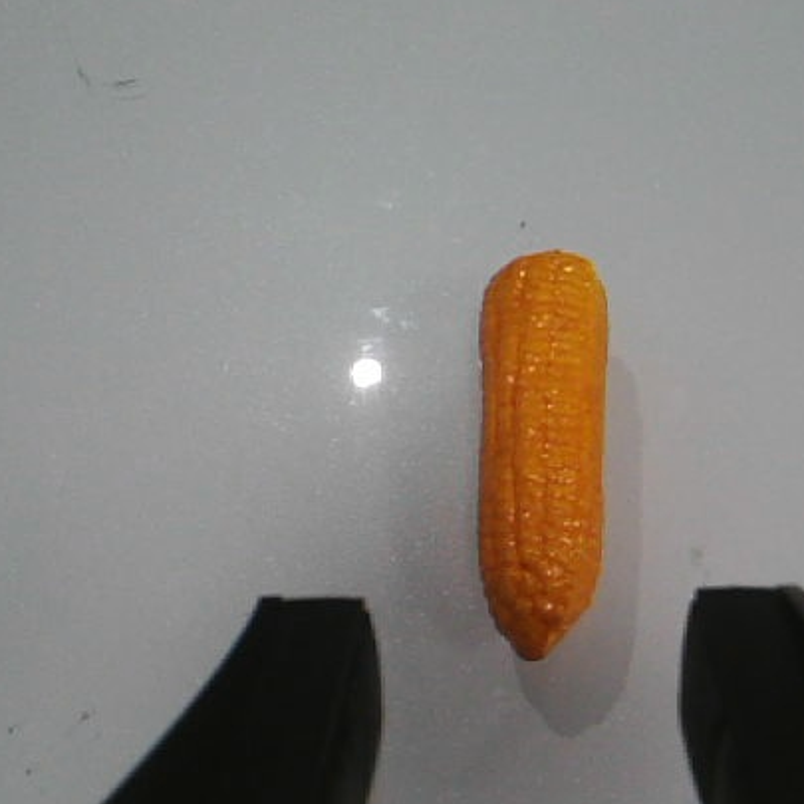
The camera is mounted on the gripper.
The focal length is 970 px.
1. Wider than 7 centimetres? I mean the corn. Yes or no?
No.
2. What distance is the corn from the camera at? A rough figure will do. Say it as you would aloud.
Thirty-two centimetres.
3. How much does the corn measure along its longest side? A rough figure will do. Say it as you would aloud.
Thirteen centimetres.
